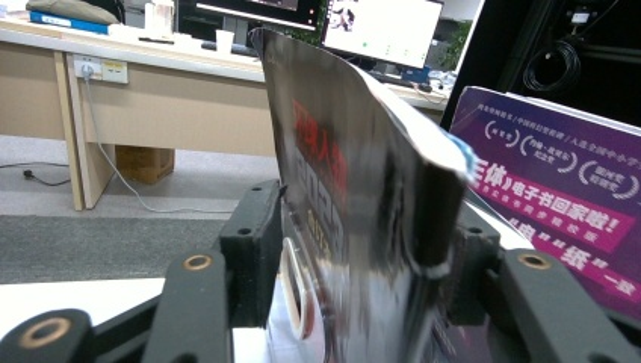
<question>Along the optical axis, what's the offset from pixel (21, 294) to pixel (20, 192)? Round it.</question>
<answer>4 ft.</answer>
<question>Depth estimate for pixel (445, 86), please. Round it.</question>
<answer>6 ft.</answer>
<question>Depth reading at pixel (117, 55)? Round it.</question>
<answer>4 ft.</answer>
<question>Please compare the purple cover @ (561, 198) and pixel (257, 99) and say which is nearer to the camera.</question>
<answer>The purple cover @ (561, 198).</answer>
